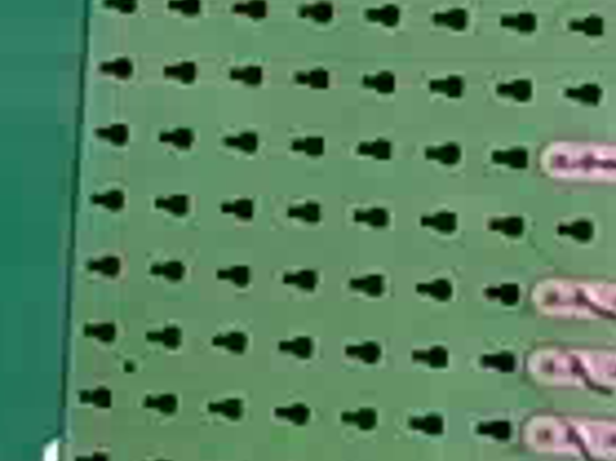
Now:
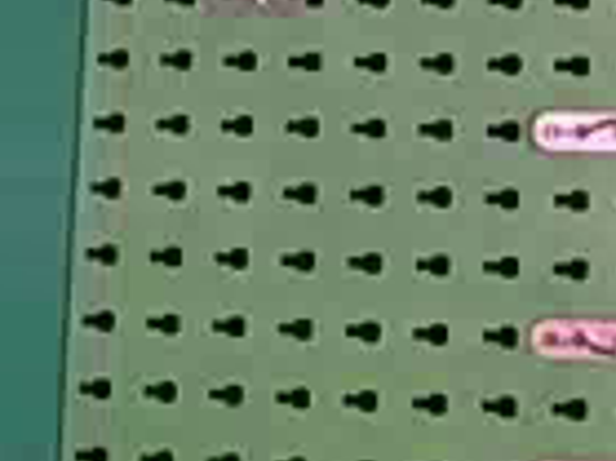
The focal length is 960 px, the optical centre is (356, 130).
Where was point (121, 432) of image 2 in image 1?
[132, 241]
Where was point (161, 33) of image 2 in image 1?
out of view
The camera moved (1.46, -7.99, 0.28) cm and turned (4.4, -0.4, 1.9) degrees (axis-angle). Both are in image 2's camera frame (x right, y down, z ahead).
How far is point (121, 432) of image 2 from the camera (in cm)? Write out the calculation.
In image 1: (132, 241)
Lens distortion: small
Corrected for the turn = (132, 241) rotated by (-4.4, 0.4, -1.9) degrees = (141, 324)
Parallax in y = 324 - 432 = -108 px
Pixels from centre = 324 - 130 = 194 px
Depth = (focal length * move down - pixels from centre * move ahead) / parallax = (960 * (-7.99) - 194 * 0.28) / (-108) = (-7670.4 - 54.32) / (-108) = -7724.72 / (-108) = 71.5 cm
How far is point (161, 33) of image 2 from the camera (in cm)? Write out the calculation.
In image 1: out of view, so can't triangulate
Depth: about 74.2 cm
